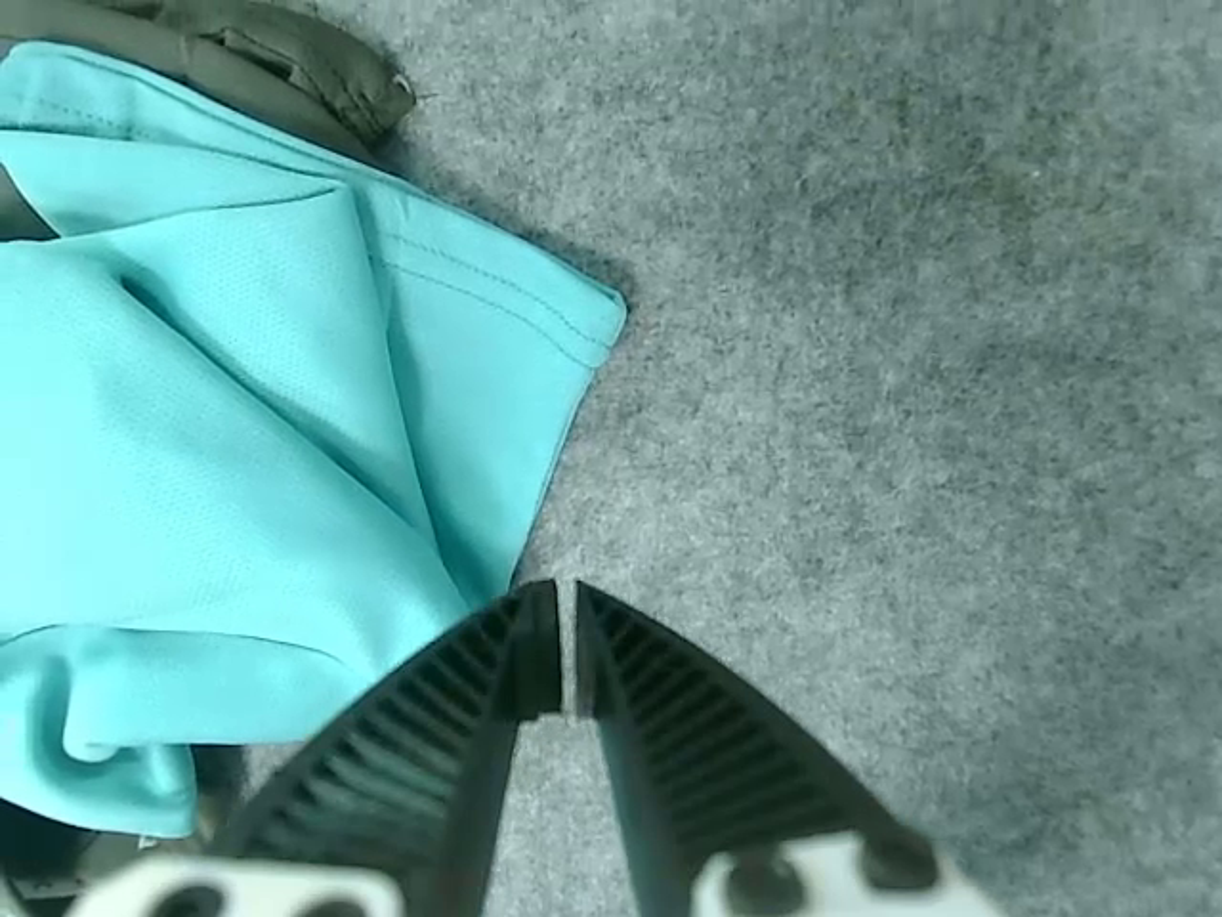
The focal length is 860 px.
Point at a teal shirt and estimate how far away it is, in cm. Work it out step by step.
Pixel: (294, 383)
Opposite edges: (46, 813), (329, 153)
Apparent size = √((329 - 46)² + (813 - 153)²) = 718 px
True size ≈ 13.8 cm
Distance = focal length · true size / apparent size = 860 · 13.8 / 718 = 16.5 cm
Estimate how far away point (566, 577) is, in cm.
19.9
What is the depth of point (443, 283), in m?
0.176
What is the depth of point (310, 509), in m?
0.164
